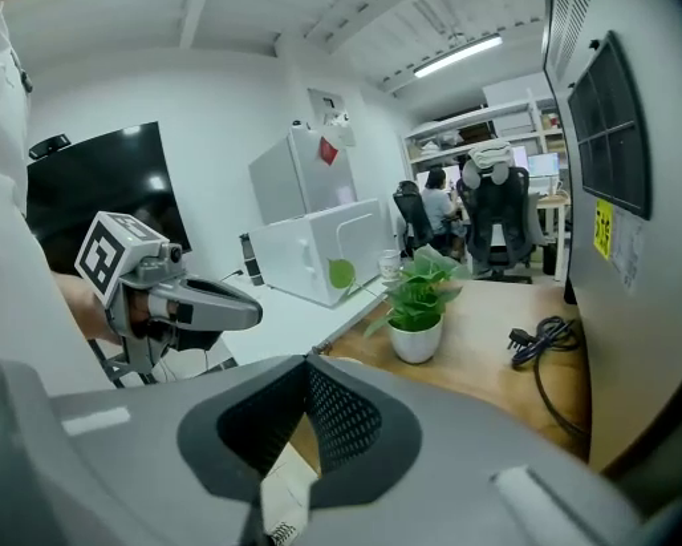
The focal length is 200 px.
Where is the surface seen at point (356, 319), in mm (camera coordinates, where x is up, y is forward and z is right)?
(-118, 510, 40)

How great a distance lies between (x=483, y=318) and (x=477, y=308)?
0.132 ft

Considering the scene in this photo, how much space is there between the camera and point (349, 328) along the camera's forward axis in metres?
0.492

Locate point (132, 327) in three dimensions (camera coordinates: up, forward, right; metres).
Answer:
(-0.053, 0.119, -0.182)

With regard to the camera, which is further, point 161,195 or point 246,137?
point 246,137

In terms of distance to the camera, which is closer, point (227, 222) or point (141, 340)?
point (141, 340)

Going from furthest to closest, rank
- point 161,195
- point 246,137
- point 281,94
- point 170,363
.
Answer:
point 281,94 > point 246,137 > point 170,363 > point 161,195

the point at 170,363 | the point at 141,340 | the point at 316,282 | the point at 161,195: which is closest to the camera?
the point at 141,340

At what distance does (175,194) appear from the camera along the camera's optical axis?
965mm

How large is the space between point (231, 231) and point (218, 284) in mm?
1279

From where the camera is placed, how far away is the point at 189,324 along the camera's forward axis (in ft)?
0.478

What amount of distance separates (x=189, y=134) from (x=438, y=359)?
1741mm

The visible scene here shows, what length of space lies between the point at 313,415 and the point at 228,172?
1.564 metres

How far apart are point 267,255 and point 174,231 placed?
0.531 m

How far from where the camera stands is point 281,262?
640mm

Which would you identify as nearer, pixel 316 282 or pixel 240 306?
pixel 240 306

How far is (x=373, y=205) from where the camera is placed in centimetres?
62.8

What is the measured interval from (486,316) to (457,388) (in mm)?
207

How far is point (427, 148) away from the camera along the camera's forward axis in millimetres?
2658

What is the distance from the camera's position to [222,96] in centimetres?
104.7

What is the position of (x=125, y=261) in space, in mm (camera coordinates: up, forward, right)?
(7, 106, -171)

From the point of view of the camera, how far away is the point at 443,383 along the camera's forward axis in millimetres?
296

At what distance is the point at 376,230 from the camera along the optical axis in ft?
2.114
